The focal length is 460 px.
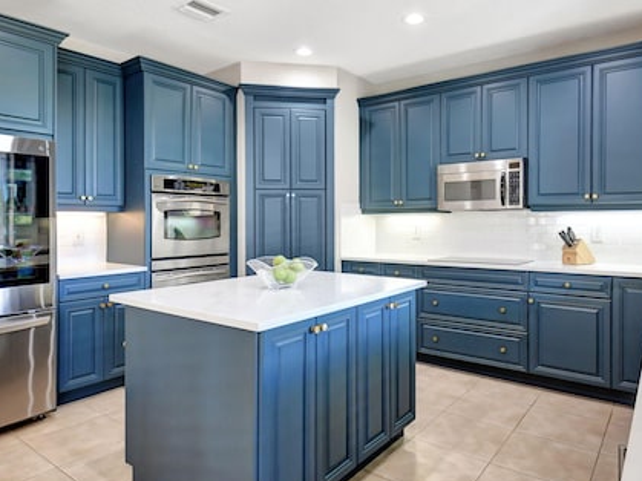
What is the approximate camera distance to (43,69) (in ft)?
10.1

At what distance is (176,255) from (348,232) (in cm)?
165

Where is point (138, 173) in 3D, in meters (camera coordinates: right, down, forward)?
(-1.44, -0.53, 3.72)

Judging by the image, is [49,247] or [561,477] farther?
[49,247]

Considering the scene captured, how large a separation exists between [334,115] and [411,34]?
1.07 m

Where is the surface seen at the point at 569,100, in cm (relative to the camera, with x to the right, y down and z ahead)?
(195, -110, 351)

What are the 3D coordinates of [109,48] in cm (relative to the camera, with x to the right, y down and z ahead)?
(-173, -158, 386)

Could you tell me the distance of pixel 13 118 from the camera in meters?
2.94

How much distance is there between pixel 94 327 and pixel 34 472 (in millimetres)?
1149

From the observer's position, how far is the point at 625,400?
311cm

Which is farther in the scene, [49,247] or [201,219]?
[201,219]

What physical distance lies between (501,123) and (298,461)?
3.20 metres

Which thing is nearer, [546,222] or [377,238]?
[546,222]

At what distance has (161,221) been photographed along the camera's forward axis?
3.77 metres

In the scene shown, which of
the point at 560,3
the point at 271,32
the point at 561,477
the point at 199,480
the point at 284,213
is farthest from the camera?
the point at 284,213

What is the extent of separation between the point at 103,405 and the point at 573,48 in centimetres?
451

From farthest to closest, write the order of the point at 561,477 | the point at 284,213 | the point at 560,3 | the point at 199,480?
the point at 284,213 → the point at 560,3 → the point at 561,477 → the point at 199,480

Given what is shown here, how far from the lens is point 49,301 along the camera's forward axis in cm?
308

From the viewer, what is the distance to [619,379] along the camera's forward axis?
306 cm

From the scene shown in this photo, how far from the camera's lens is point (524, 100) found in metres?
3.71

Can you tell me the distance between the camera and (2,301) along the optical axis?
287 centimetres

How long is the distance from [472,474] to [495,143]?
268 centimetres

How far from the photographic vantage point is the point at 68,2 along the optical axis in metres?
3.05
